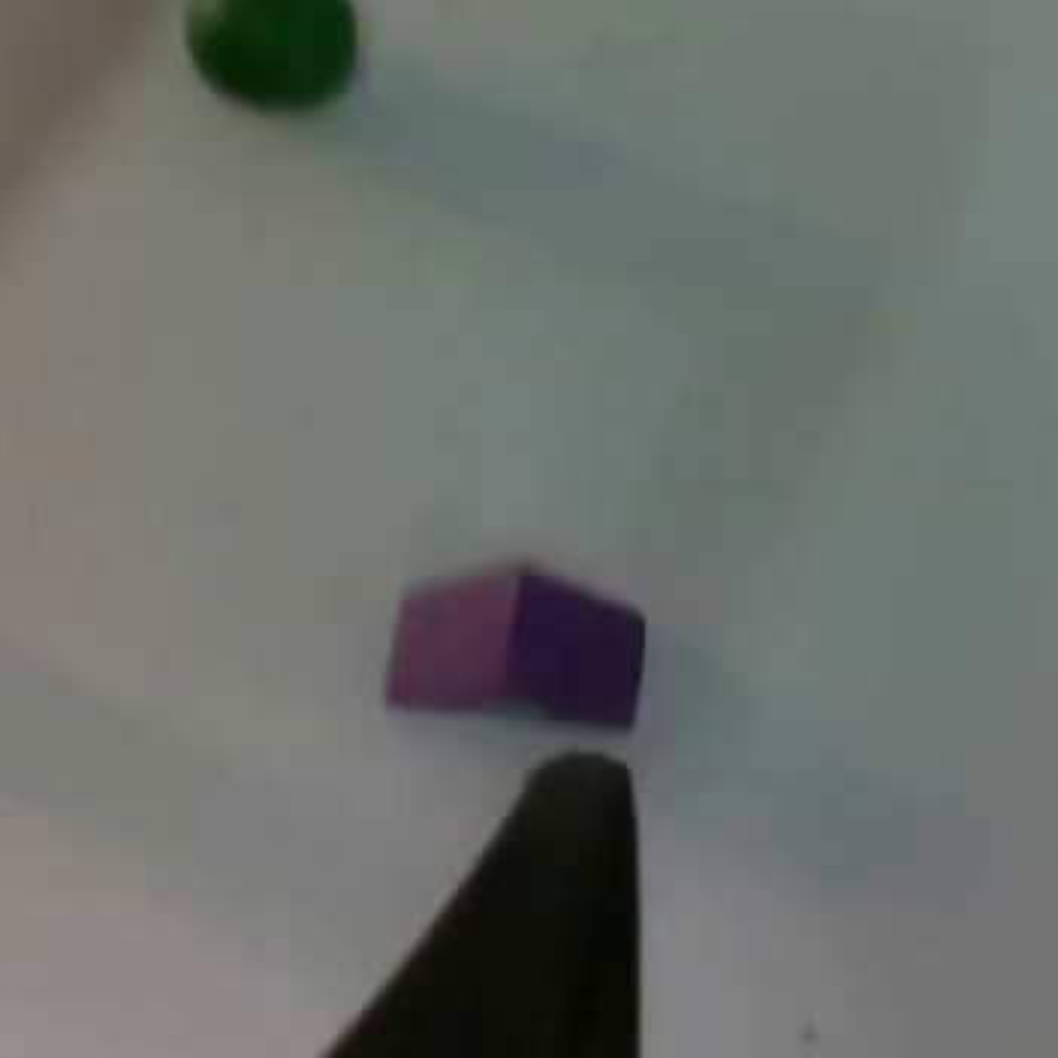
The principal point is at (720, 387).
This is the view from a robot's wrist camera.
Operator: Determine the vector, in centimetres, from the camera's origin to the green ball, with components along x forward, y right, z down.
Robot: 46.8, -11.3, -9.4
